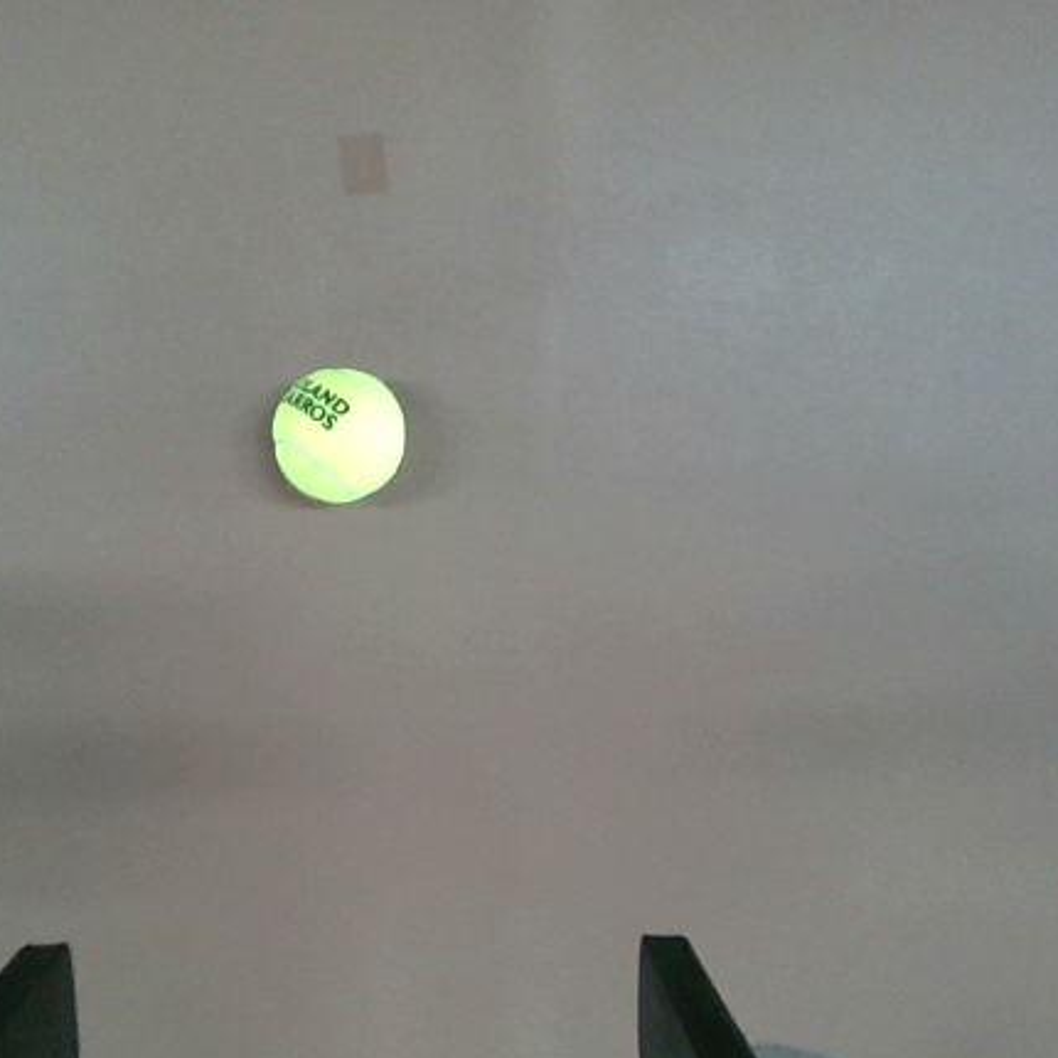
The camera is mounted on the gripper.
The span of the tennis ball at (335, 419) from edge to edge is 7 cm.
